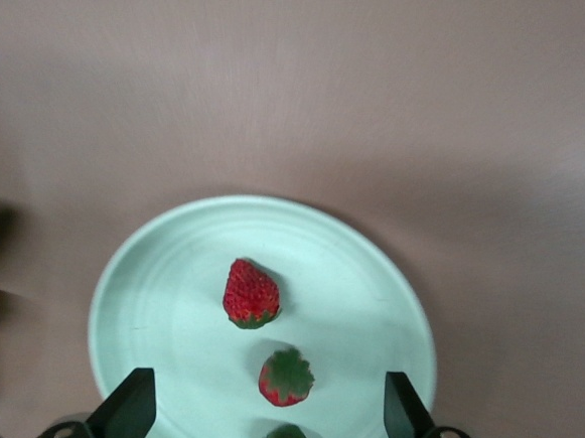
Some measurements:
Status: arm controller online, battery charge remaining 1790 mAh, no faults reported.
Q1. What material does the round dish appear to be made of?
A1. The round dish appears to be made of plastic.

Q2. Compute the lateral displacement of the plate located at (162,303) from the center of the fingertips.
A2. 7.3 cm to the left

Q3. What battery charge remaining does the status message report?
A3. The status message reports a remaining battery charge of 1790 mAh.

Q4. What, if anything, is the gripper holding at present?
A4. Nothing.

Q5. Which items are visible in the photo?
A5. Strawberries, a plate and black gripper fingers.

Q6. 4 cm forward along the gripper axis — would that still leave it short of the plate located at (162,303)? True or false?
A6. True

